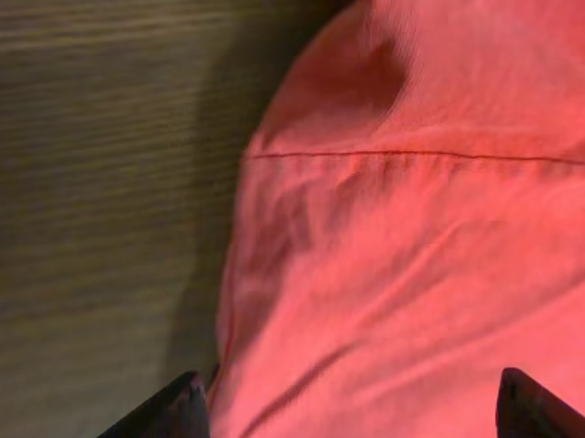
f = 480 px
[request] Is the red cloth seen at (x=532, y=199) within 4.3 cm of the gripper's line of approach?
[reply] Nope.
